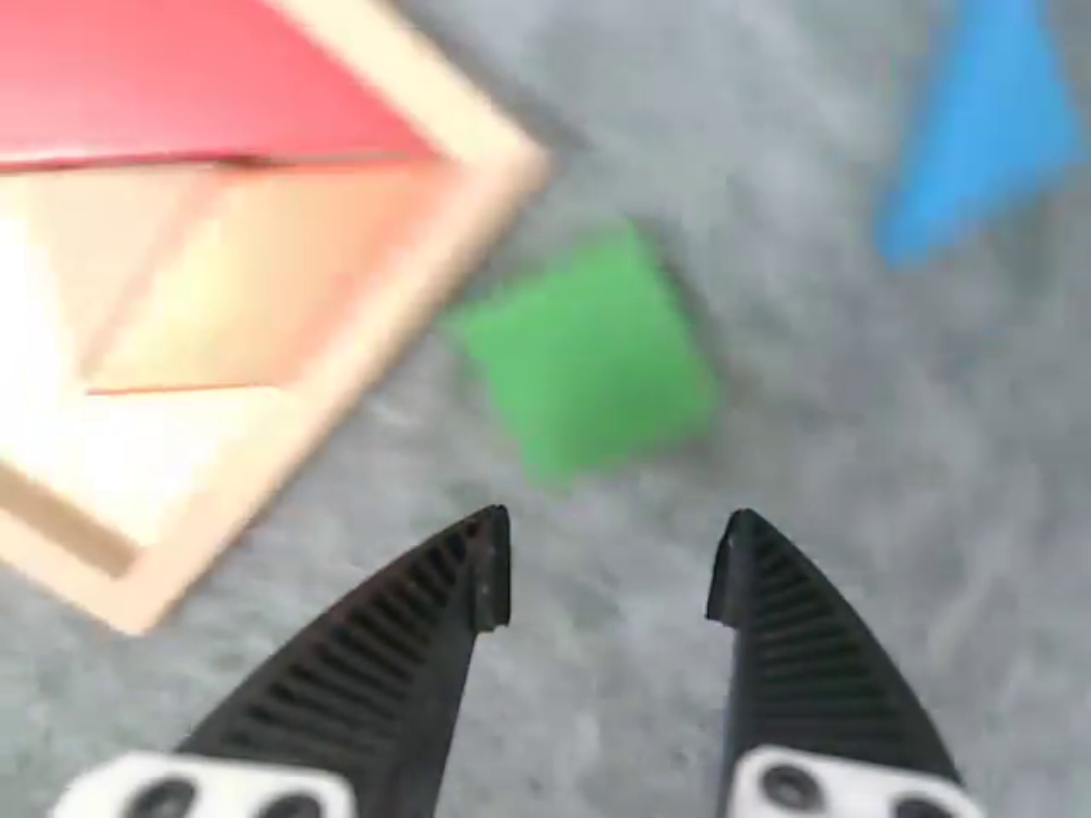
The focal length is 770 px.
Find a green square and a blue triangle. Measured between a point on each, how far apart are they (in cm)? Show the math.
Green square: at (588, 350), depth ≈ 13.2 cm
Blue triangle: at (989, 128), depth ≈ 12.2 cm
Offset in the image plane ≈ 7.2 cm
Depth offset = 13.2 − 12.2 = 1.0 cm
Total distance = √(offset in the image plane² + depth offset²) = √(7.2² + 1.0²) = 7.3 cm
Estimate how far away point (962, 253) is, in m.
0.138
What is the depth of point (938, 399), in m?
0.147
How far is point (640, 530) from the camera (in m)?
0.155
